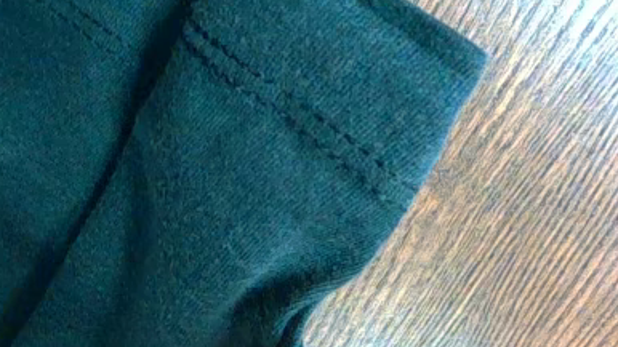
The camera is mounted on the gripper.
Estimate the true distance between pixel (378, 43) and pixel (213, 79).
~3.2cm
Please tell me the depth of pixel (16, 336) as seen from the camera.
~13.0cm
Find the distance between pixel (213, 79) and the camera.
~10.2cm
Verify: pixel (378, 43) has smaller depth from the camera than pixel (88, 312). Answer yes or no.
yes
At what distance from the camera does pixel (549, 163) appear?
~11.2cm
Measure the straight-line distance from pixel (181, 175) to pixel (88, 312).
~4.7cm
Estimate, in the real 3D scene, the distance from pixel (521, 301) to pixel (549, 163).
~3.6cm
I want to know how far pixel (181, 175) is from the camera.
~10.8cm
